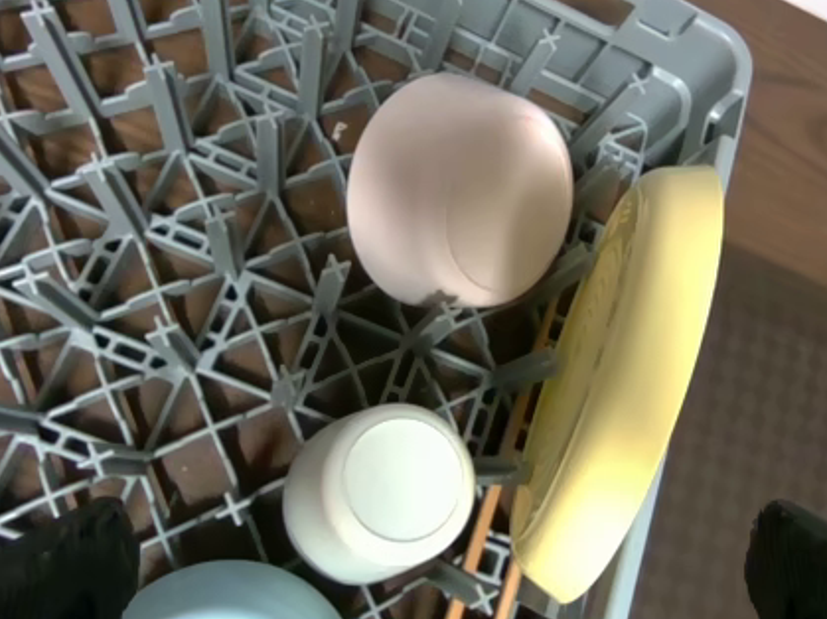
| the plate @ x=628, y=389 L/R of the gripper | Right. |
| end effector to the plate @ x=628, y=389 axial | 0.091 m. |
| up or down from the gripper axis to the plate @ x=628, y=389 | Down. |
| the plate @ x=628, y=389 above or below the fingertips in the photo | Above. |
